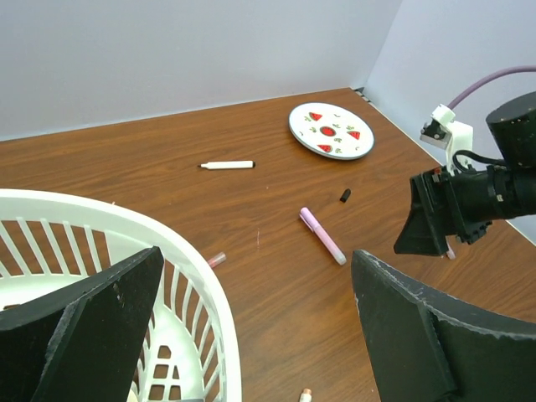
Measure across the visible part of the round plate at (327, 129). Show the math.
Physical size ≈ 20.4 cm
Opposite edges: (289, 114), (371, 147)
Apparent size = sqrt((371 - 289)^2 + (147 - 114)^2) = 88 px
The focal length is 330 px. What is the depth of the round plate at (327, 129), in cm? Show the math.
Depth = focal length * physical size / apparent size = 330 * 20.4 / 88 = 76.5 cm
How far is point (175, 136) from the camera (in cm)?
66.1
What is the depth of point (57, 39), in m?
0.51
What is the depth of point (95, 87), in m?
0.59
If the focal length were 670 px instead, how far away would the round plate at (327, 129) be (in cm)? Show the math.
Depth = focal length * physical size / apparent size = 670 * 20.4 / 88 = 155.3 cm
